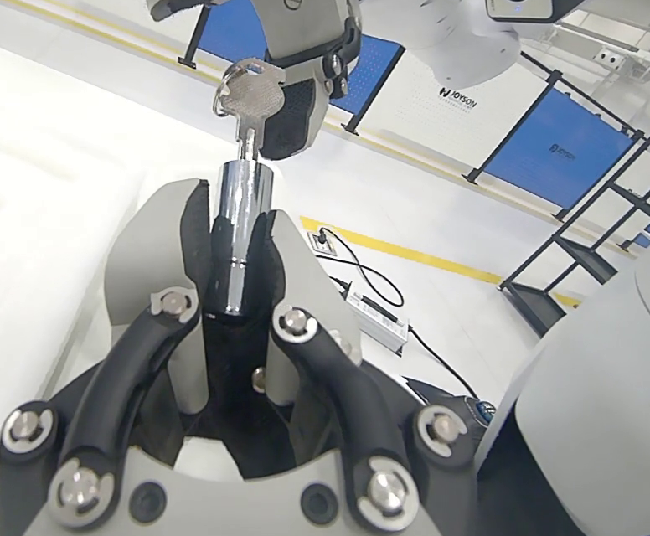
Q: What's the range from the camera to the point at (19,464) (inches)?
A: About 2.3 in from the camera.
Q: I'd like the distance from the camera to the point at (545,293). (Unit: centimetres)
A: I'd estimate 274.3 cm.
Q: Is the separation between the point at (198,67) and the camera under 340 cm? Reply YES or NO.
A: YES
